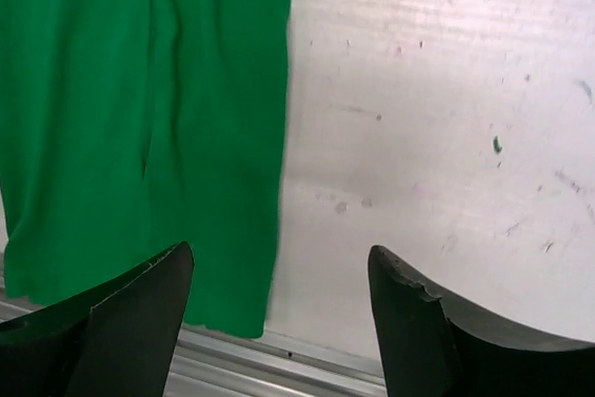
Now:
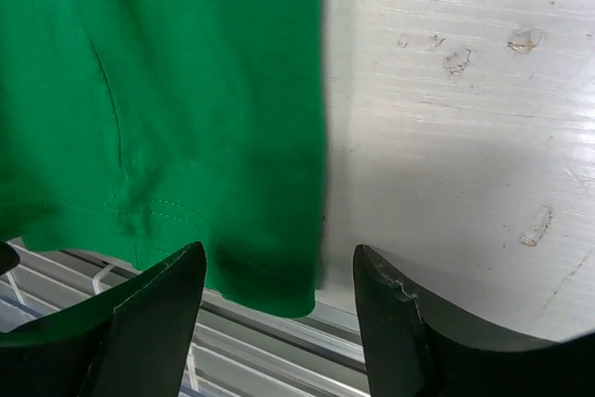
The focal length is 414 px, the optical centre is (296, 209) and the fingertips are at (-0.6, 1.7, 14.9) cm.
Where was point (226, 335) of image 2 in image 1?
[183, 357]
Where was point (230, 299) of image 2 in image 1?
[196, 323]
